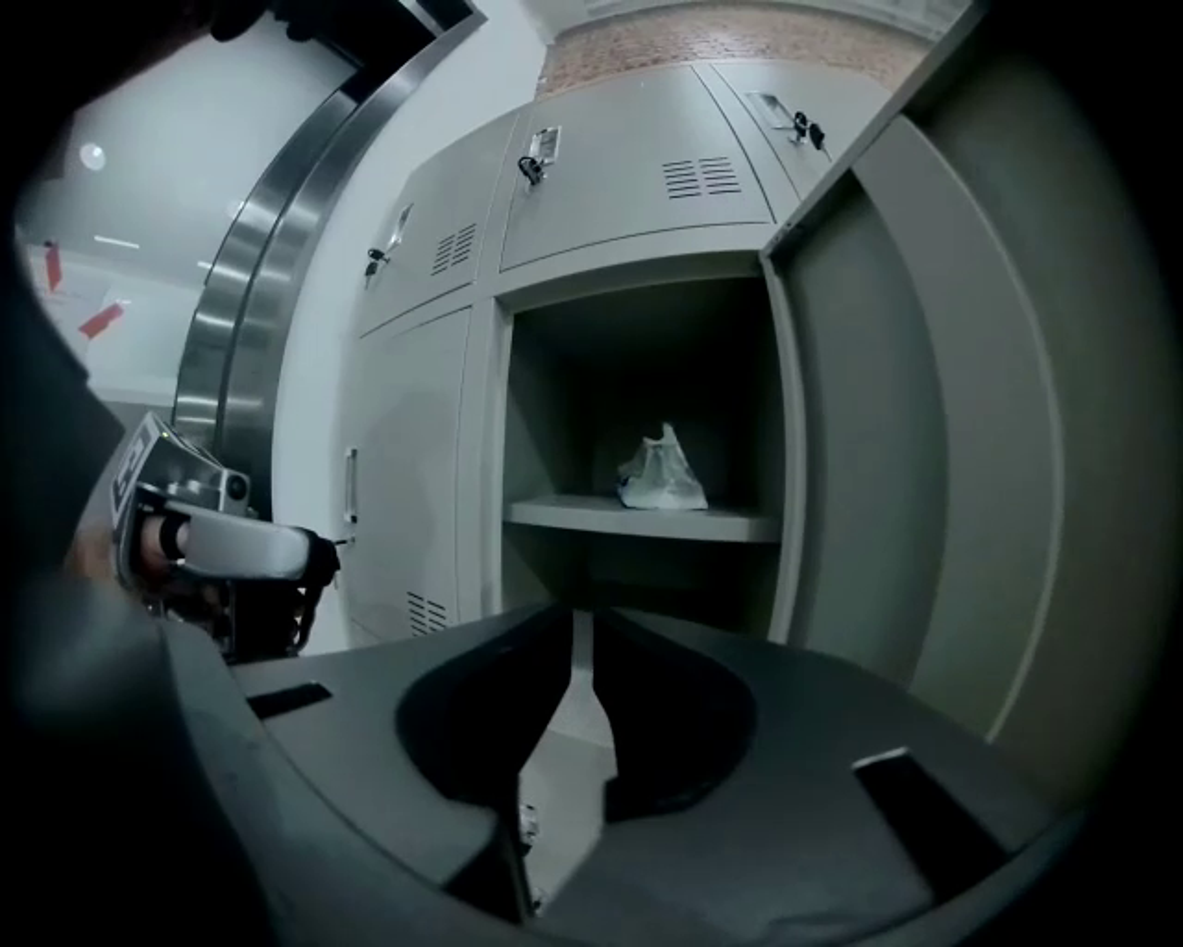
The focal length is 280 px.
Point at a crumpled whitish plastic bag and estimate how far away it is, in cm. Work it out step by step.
Pixel: (662, 474)
Opposite edges: (619, 499), (689, 464)
Apparent size = √((689 − 619)² + (499 − 464)²) = 78 px
Physical size ≈ 8.1 cm
Distance from the camera = focal length × physical size / apparent size = 280 × 8.1 / 78 = 29.1 cm
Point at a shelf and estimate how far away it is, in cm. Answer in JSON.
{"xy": [638, 524], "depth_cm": 24.6}
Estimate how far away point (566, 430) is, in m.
0.480
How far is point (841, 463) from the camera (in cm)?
12.9
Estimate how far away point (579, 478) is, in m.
0.550
